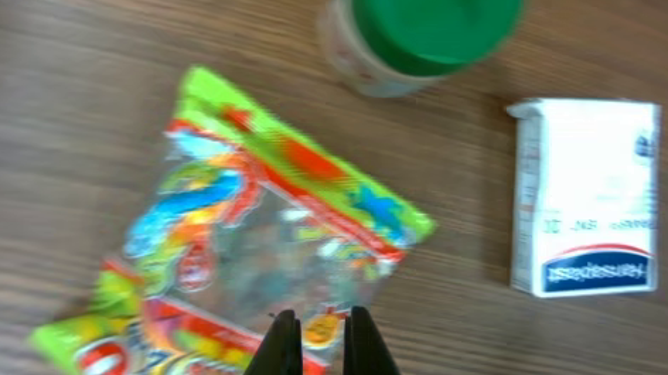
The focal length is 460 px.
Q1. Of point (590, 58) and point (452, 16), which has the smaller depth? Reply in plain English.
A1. That would be point (452, 16).

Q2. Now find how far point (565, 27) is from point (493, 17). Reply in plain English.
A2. The distance is about 133mm.

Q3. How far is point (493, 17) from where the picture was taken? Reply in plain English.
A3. Roughly 175mm from the viewpoint.

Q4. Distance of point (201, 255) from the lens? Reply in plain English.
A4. I'd say 233mm.

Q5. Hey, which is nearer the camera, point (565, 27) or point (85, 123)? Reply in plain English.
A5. Should be point (85, 123).

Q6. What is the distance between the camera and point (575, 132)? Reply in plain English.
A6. Around 251mm.

